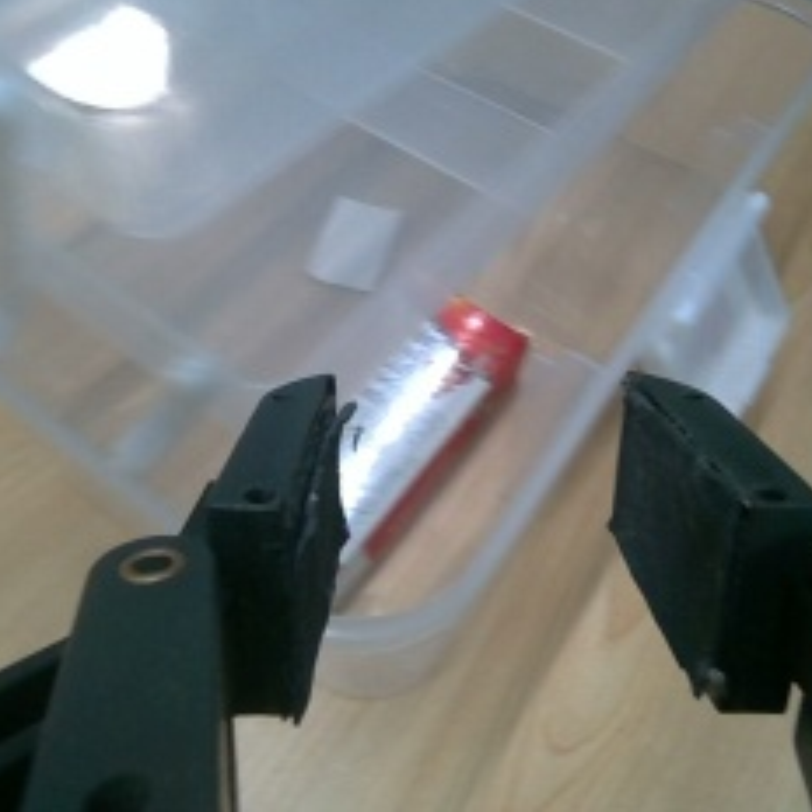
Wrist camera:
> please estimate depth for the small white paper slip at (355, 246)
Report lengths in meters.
0.357m.
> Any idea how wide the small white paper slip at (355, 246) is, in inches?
1.4in.
